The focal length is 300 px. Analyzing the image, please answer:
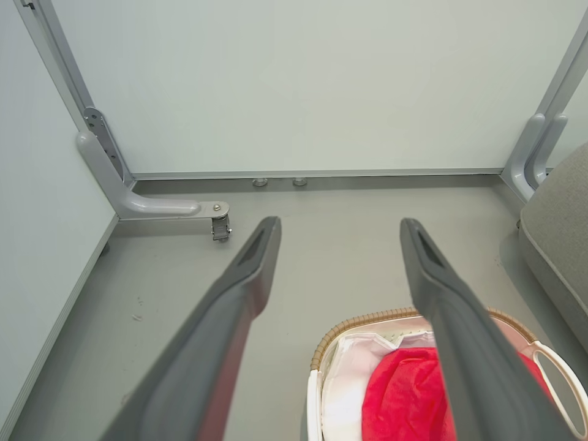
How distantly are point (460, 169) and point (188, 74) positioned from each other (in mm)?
659

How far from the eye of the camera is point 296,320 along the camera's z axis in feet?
1.779

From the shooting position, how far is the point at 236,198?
0.774 meters

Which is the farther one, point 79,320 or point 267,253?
point 79,320

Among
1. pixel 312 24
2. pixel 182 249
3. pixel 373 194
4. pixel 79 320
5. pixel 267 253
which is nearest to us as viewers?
pixel 267 253

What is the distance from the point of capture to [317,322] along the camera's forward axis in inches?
21.13

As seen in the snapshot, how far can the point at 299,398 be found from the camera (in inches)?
17.88

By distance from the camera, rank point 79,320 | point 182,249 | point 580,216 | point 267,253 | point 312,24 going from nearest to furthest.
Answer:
point 267,253, point 580,216, point 312,24, point 79,320, point 182,249

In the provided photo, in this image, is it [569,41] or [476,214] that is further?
[476,214]

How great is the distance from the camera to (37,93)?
422 mm

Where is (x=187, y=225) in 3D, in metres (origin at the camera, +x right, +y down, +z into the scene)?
(-0.237, 0.010, 0.709)

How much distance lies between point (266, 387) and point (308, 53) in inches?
22.32

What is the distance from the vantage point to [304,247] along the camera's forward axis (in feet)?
2.159

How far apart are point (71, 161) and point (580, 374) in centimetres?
90.2

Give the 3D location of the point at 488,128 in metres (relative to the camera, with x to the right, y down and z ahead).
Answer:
(0.459, -0.219, 0.644)

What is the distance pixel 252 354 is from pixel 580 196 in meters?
0.580

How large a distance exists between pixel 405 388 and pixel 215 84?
0.587m

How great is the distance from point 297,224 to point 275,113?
25.2 cm

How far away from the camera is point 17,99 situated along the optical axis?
39.2cm

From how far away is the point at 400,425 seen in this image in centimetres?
35.3

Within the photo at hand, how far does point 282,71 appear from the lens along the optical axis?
55.6 cm

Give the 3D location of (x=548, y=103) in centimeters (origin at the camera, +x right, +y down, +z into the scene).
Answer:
(58.5, -27.1, 59.9)
